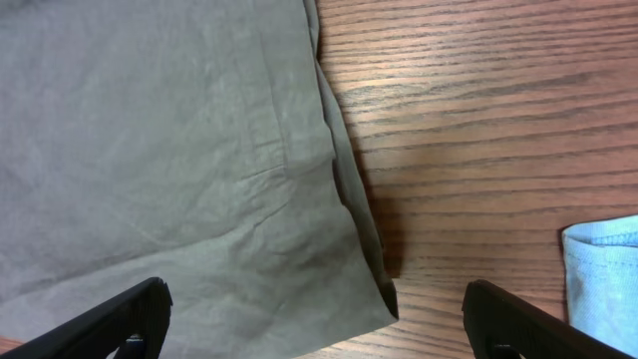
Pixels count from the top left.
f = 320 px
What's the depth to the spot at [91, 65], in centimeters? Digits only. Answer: 23.2
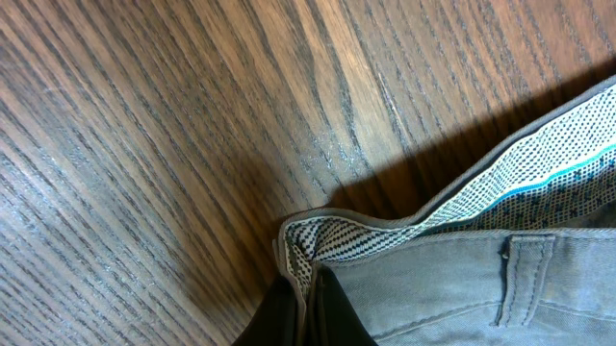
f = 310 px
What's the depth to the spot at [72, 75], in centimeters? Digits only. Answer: 7.3
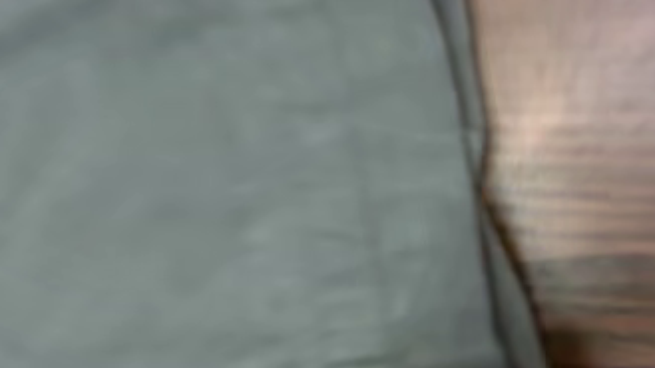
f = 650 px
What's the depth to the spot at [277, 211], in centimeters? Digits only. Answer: 20.5
